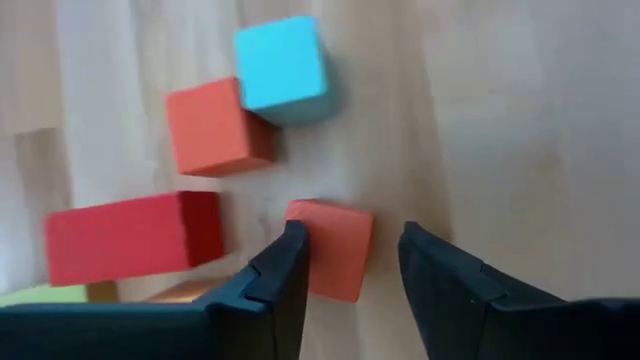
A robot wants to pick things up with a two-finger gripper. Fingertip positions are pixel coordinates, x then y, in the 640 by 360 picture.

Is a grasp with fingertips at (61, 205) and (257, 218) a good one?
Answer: Yes

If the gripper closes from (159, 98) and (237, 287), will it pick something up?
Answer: No

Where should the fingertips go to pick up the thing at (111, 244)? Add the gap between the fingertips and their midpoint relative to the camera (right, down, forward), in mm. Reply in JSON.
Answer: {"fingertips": [[147, 167], [160, 292]], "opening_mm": 48, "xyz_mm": [-64, 18, 123]}

